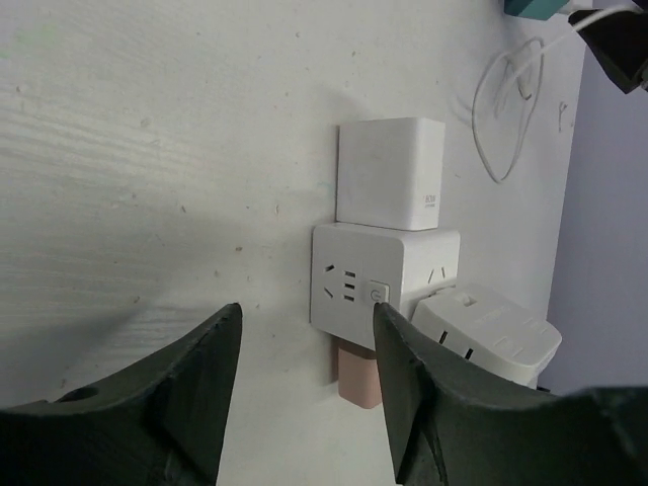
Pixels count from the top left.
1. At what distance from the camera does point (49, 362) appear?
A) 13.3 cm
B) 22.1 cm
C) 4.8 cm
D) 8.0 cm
A
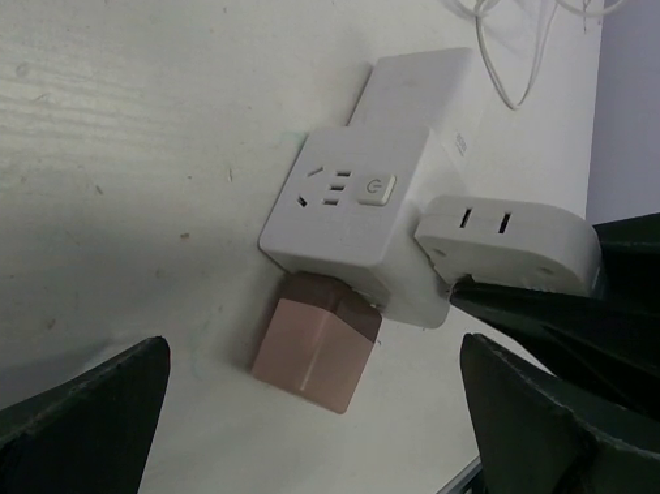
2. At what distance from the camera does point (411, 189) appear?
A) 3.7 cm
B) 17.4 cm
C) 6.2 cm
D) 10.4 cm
B
